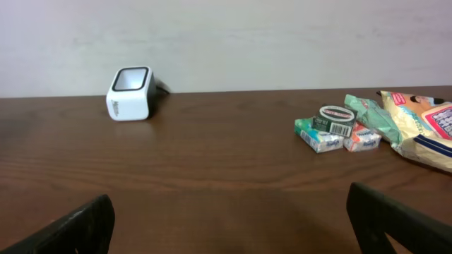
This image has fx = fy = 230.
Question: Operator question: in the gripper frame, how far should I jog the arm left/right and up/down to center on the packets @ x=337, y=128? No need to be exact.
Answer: It's 7 in right and 3 in down.

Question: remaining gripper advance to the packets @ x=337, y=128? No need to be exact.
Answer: About 10 in.

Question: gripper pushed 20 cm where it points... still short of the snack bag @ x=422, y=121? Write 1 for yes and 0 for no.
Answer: 1

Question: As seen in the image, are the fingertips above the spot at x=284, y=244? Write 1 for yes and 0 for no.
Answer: 1.

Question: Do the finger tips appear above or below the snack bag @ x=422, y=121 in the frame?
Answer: The finger tips appear below the snack bag @ x=422, y=121 in the frame.

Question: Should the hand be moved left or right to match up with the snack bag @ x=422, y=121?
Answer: Looks like right.

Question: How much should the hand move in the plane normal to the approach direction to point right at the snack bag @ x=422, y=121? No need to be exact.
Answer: You'd move 13 in right and 3 in down.

